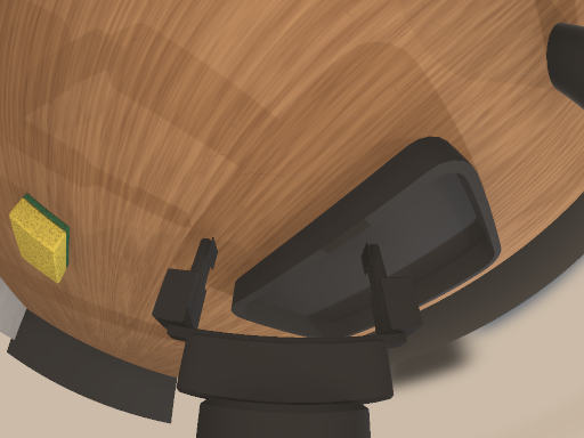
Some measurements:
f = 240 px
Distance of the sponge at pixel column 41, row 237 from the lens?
~12.2 centimetres
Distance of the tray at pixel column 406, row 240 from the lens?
~15.6 centimetres
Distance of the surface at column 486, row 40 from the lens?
~6.3 centimetres
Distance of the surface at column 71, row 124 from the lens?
~9.0 centimetres
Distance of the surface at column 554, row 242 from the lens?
~132.5 centimetres
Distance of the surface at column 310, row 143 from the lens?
~11.0 centimetres
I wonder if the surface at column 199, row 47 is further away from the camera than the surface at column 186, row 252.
no
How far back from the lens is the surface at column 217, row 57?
~8.0 centimetres
